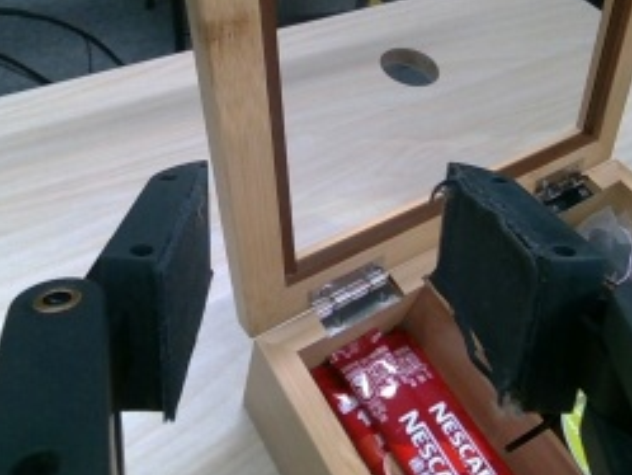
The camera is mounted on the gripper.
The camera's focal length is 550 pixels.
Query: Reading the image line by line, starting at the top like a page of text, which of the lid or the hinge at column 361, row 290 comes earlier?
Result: The lid.
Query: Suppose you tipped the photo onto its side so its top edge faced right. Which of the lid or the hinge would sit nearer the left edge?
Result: The hinge.
